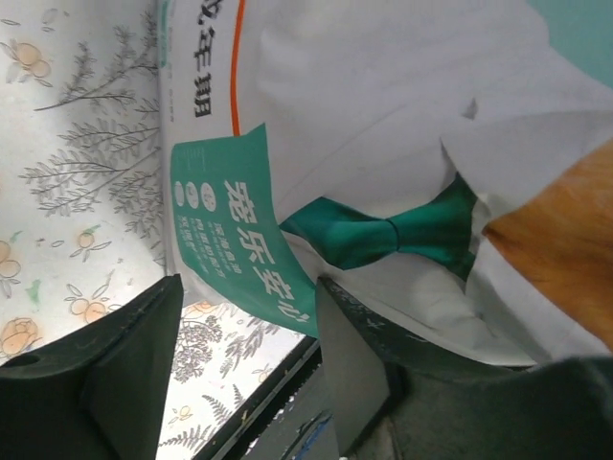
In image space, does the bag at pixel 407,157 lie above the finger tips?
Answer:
yes
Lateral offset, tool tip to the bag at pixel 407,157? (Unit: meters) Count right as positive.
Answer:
0.042
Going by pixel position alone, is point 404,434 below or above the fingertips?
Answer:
below
